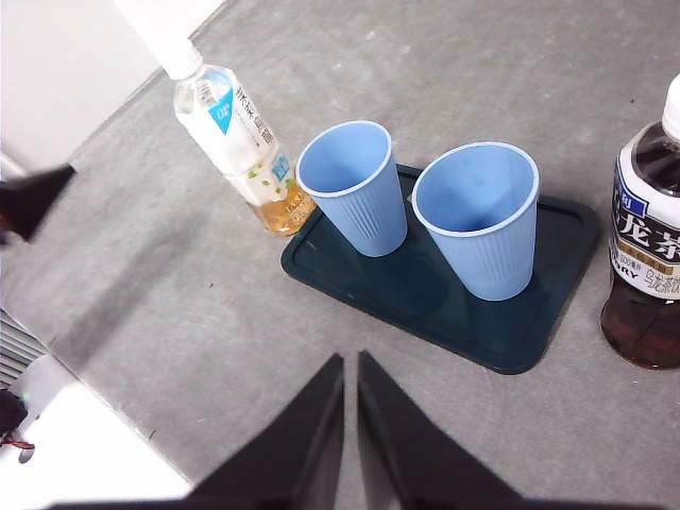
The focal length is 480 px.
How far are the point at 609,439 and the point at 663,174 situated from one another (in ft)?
0.620

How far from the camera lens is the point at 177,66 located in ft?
1.137

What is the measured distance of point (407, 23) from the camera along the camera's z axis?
2.185 ft

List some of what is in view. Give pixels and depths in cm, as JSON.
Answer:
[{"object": "dark bottle", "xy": [649, 266], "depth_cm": 23.6}, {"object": "pale bottle", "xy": [238, 138], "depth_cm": 40.4}, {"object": "tray", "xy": [447, 286], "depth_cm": 41.0}]

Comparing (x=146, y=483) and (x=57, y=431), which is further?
(x=57, y=431)

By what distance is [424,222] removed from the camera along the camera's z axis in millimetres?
322

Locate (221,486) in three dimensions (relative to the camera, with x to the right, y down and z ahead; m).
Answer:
(-0.018, 0.033, 0.068)

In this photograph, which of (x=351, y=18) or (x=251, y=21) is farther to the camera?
(x=251, y=21)

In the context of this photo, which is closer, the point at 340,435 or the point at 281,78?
the point at 340,435

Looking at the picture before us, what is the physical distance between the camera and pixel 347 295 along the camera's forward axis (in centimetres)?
44.1

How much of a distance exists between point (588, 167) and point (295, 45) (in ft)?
1.645

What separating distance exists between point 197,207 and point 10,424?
1.018ft

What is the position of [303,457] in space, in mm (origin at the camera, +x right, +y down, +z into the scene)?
(-7, 32, 75)

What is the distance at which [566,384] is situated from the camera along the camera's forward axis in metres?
0.336

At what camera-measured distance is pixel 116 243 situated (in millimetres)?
635

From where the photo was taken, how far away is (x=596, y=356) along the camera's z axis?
13.35 inches

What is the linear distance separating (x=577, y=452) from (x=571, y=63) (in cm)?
39.6

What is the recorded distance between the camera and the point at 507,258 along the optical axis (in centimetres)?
32.9
